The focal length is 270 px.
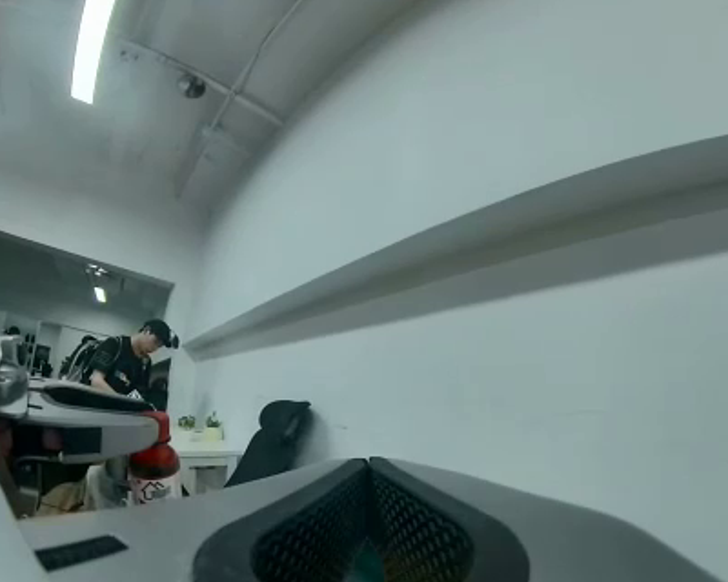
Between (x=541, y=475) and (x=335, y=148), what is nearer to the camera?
(x=541, y=475)

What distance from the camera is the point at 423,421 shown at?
26.75 inches

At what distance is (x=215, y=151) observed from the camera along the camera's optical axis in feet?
7.681

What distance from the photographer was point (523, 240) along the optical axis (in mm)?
652

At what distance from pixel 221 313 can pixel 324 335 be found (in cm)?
95.6

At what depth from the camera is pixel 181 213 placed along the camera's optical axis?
297.4cm

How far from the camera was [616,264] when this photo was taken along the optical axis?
1.570 feet

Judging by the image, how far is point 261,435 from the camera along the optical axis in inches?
40.77

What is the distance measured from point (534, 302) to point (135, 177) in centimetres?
397.7

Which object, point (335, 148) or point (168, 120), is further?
point (168, 120)

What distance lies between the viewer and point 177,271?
2816mm

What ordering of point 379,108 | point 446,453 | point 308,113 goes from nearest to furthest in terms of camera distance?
point 446,453
point 379,108
point 308,113

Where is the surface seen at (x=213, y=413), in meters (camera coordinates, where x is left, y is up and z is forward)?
(1.021, -0.809, 1.599)

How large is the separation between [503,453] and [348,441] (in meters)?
0.510

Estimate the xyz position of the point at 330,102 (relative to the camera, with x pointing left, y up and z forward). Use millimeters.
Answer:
(196, 1114, 1477)

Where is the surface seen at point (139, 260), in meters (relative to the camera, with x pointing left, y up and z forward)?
(2.457, 0.390, 2.542)

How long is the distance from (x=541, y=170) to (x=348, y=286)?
70.8cm

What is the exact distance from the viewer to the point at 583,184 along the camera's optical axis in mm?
462

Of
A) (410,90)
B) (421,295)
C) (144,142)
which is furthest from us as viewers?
(144,142)

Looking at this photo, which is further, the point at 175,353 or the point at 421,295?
the point at 175,353

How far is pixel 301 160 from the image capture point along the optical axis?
1447 millimetres

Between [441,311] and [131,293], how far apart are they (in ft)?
14.274

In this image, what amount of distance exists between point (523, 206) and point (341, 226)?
58.1 cm
